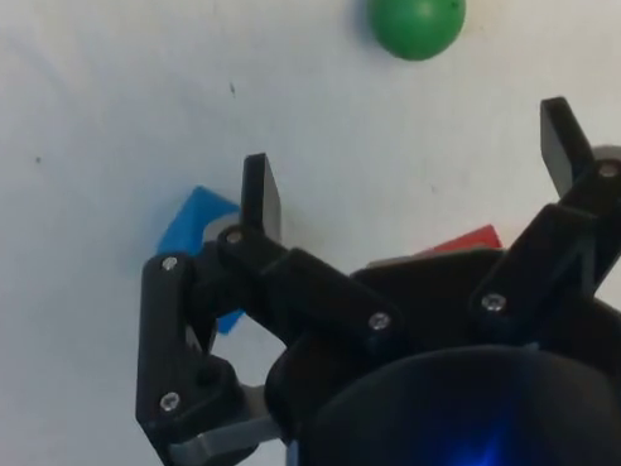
Determine the distance from the surface at (196, 46) to the surface at (588, 43). Answer in centimeters. Tell me briefly. -> Close to 19.1cm.
How far apart are the surface at (13, 35) and the surface at (307, 195) in real space, point to point? Answer in centimeters. Tell me briefly. -> Roughly 16.8cm in a straight line.
In this picture, how far from the camera is the surface at (11, 222)? Answer in centimeters. Tell me briefly. -> It's roughly 43.8cm from the lens.
closest to cam between the surface at (307, 195) and the surface at (143, 14)? Tell me briefly. -> The surface at (143, 14) is the nearer one.
depth of the surface at (196, 46)
Answer in centimeters. Tell me briefly. -> The depth is 37.6cm.
What is the depth value of the surface at (112, 4)? Answer in centimeters. Tell me briefly. -> About 36.3cm from the camera.
